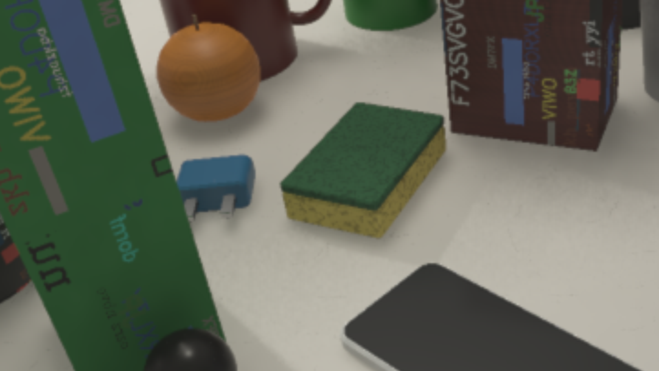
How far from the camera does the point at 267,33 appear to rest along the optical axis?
2.091 ft

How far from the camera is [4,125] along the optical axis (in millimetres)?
337

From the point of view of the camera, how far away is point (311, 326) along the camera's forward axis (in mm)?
434

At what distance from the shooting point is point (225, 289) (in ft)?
1.53

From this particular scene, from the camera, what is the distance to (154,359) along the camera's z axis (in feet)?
1.25

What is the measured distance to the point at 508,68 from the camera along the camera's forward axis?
1.679 feet

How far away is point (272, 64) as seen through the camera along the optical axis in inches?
25.61
